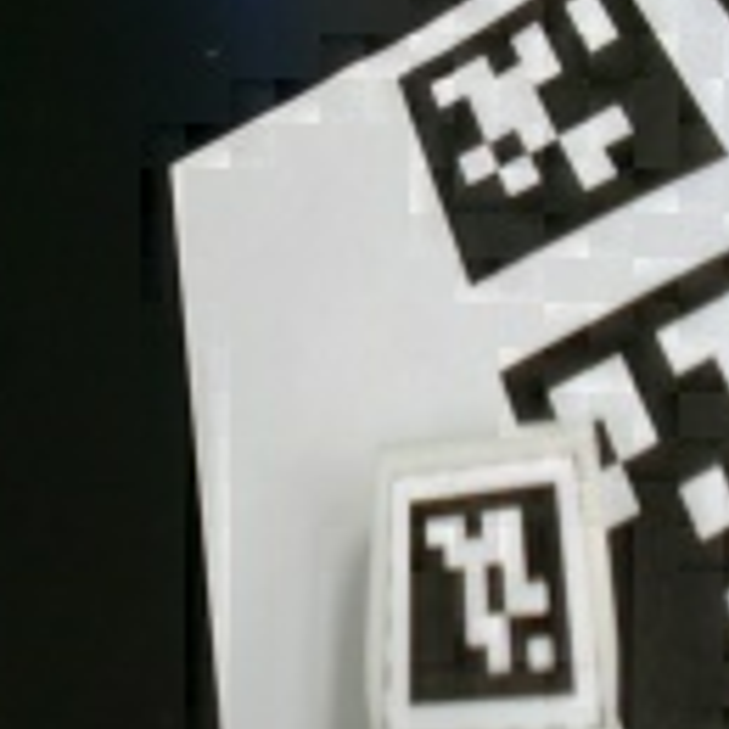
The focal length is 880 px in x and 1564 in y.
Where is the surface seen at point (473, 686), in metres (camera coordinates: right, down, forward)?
(0.013, 0.021, 0.106)

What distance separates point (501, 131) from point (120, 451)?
0.279 ft

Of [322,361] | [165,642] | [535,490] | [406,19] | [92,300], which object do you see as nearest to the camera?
[535,490]

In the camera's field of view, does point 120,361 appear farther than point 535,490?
Yes

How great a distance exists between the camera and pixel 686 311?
15.2 centimetres

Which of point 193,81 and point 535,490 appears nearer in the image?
point 535,490

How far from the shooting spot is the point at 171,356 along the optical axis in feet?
0.569

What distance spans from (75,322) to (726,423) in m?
0.125

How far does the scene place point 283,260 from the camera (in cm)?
18.0

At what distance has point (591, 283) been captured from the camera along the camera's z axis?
6.29 inches

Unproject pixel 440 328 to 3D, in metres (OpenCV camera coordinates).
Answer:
(0.014, -0.004, 0.162)

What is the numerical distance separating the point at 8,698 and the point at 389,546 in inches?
2.67

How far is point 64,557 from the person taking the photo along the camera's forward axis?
15.4cm

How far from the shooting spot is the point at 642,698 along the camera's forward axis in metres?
0.122

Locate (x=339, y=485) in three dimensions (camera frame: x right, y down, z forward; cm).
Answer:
(-0.4, 1.1, 14.9)

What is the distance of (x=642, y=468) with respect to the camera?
139 mm

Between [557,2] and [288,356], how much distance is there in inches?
3.19

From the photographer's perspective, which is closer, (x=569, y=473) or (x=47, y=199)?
(x=569, y=473)

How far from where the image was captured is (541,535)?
114 millimetres

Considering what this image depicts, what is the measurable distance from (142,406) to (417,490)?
2.67 inches

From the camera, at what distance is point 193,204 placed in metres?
0.196

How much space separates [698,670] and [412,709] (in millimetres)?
42

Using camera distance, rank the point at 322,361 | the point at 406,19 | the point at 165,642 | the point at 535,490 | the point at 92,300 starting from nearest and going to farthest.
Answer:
the point at 535,490
the point at 165,642
the point at 322,361
the point at 92,300
the point at 406,19
